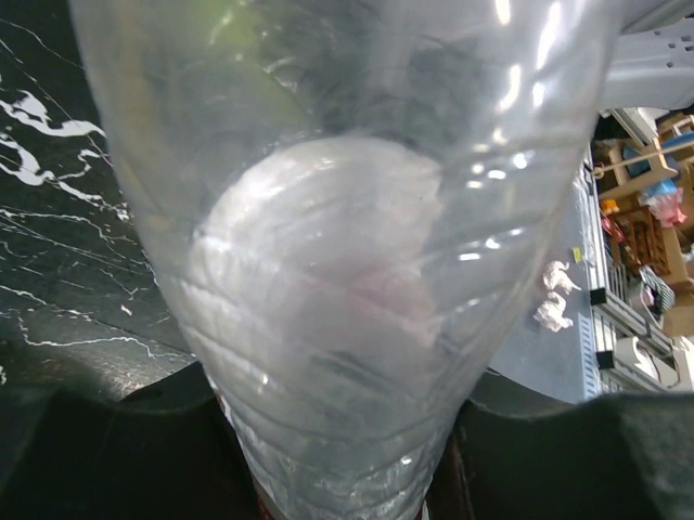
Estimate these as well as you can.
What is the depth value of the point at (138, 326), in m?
Its depth is about 0.285 m.
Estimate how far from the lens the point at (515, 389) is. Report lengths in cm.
Roughly 7.5 cm.
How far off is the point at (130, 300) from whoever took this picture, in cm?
Depth: 28.7 cm.
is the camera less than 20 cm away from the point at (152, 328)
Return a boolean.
false
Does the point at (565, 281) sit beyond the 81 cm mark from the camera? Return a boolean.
false
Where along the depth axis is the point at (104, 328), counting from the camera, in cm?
Roughly 27.2 cm from the viewpoint.
